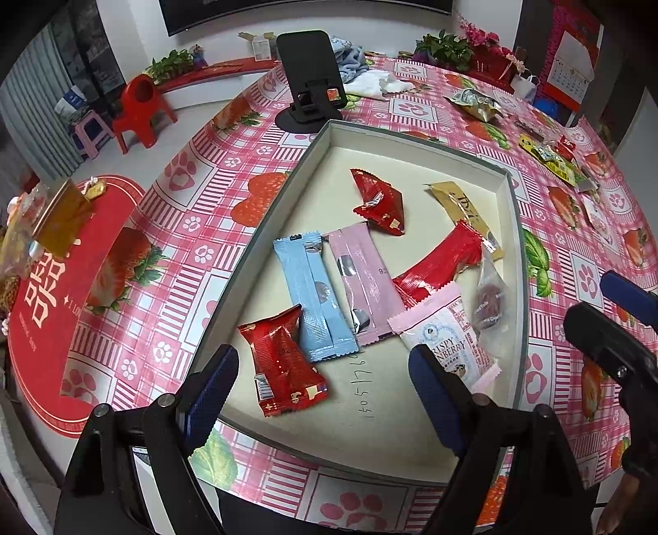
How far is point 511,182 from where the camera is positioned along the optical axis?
18.7 cm

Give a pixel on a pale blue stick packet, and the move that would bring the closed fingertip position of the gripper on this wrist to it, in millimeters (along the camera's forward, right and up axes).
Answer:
(313, 296), offset (29, -6, 25)

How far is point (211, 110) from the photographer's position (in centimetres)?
132.1

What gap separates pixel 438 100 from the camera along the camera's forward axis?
31.6 centimetres

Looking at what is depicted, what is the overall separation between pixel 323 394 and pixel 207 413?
3.08 inches

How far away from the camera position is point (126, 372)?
0.487 feet

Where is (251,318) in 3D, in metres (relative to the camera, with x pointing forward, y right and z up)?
(0.171, -0.050, -0.026)

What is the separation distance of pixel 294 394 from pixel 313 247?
0.100m

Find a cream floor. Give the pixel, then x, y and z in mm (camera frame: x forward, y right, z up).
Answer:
(415, 140), at (212, 92, 139)

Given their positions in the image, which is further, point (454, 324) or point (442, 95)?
point (442, 95)

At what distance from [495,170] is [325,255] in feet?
0.652

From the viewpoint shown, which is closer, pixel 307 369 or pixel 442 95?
pixel 307 369

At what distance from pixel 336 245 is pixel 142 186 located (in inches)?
55.87

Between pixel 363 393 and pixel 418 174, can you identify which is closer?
pixel 363 393

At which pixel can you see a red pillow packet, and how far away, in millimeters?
(284, 366), 138 millimeters

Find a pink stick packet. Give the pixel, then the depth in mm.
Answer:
(364, 284), 164 mm

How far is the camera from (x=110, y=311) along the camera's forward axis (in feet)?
0.510

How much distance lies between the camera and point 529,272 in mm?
179

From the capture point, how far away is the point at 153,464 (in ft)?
0.133

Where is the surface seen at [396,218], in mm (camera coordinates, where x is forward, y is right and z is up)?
(184, 56, 48)

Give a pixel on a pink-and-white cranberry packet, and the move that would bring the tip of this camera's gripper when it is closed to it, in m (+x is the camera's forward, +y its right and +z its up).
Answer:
[452, 346], offset (0.005, 0.079, -0.005)

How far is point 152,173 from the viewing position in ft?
3.622
